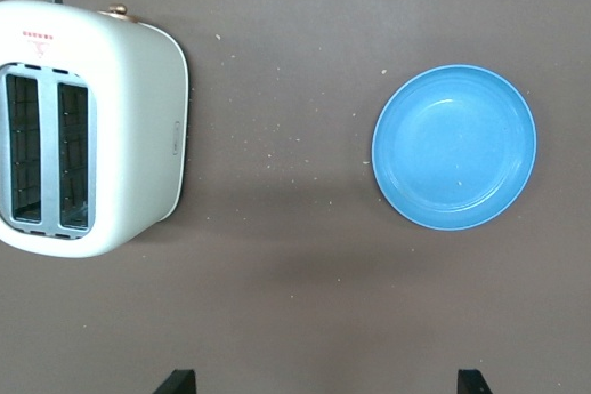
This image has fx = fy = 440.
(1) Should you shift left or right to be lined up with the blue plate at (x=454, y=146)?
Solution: right
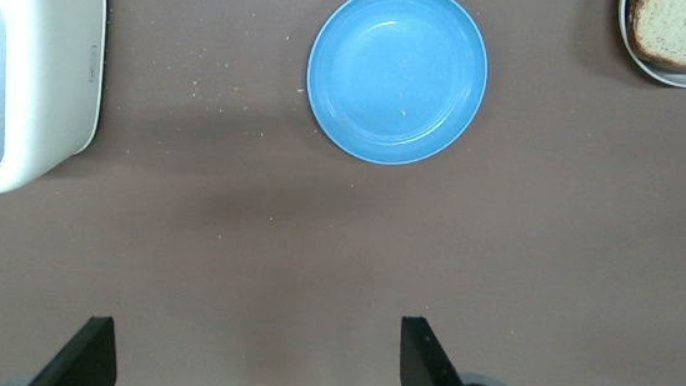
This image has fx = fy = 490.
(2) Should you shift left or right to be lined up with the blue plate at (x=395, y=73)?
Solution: right
